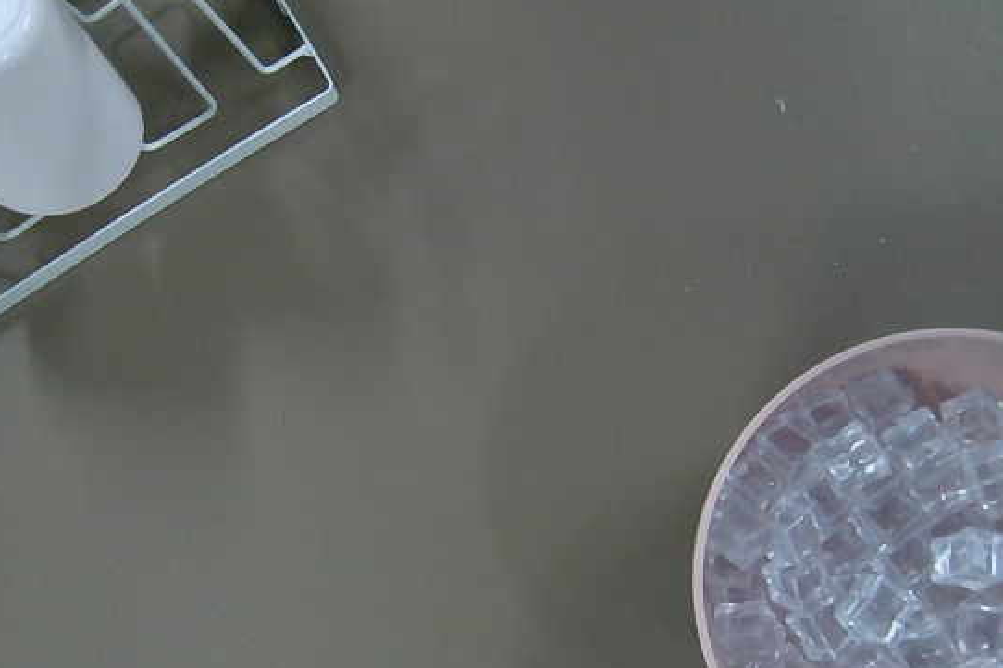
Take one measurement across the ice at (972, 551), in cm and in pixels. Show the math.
Real span ≈ 2.5 cm
Opposite edges: (972, 528), (972, 589)
Apparent span = 589 - 528 = 61 px
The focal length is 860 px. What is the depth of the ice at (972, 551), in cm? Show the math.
Depth = focal length × real span / apparent span = 860 × 2.5 / 61 = 35.2 cm
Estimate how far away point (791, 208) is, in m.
0.429
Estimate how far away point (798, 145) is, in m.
0.430
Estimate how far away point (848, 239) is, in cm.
42.6
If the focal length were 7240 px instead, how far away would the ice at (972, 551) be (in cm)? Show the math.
Depth = focal length × real span / apparent span = 7240 × 2.5 / 61 = 296.7 cm
